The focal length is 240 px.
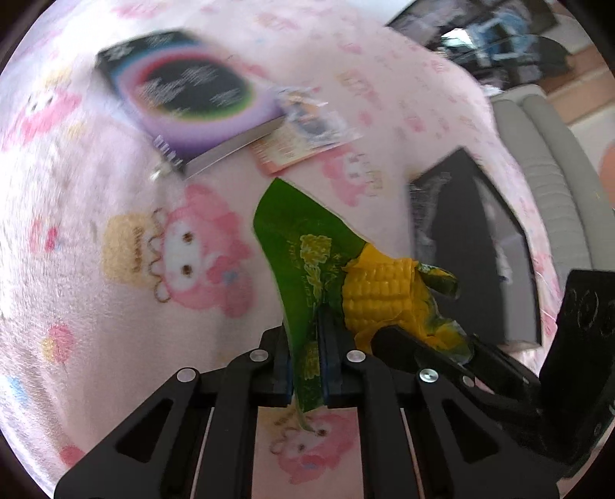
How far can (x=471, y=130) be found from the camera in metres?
0.55

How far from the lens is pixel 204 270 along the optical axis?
127 mm

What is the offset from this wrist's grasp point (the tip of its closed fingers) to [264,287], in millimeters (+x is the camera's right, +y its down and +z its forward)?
(-26, -12, 14)

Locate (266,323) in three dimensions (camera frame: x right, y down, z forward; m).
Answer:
(-0.024, 0.045, 0.139)

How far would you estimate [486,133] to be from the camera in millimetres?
625

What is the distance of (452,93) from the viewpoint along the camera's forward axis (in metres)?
0.65

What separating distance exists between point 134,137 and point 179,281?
4.01 inches

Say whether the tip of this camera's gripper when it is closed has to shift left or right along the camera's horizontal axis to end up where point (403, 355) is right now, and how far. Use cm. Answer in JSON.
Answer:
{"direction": "right", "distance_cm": 4.4}

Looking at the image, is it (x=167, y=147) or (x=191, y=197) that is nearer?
(x=167, y=147)

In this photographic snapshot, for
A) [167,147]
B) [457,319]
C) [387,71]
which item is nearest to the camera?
[167,147]

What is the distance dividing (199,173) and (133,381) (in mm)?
133

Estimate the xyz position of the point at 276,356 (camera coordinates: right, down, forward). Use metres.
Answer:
(-0.011, 0.039, 0.080)

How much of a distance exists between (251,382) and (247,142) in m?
0.16

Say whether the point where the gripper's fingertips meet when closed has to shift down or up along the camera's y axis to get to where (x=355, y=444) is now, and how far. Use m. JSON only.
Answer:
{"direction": "down", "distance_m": 0.126}

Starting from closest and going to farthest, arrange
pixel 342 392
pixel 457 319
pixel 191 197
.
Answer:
pixel 342 392 < pixel 191 197 < pixel 457 319

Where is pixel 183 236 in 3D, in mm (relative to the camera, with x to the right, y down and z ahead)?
(-71, -8, 125)

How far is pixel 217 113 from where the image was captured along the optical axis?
13.3 cm

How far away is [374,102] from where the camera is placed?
304mm

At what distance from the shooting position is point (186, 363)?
4.18 inches

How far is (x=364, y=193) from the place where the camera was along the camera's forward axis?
0.719 ft

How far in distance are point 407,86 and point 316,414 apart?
671 mm

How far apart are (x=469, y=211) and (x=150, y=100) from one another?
296mm

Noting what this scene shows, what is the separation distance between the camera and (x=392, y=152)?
0.28 m

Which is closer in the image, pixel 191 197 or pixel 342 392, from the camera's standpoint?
pixel 342 392

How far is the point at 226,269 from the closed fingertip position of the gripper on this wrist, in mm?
52

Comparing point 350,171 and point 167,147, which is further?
point 350,171

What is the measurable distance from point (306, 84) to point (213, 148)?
0.576 feet
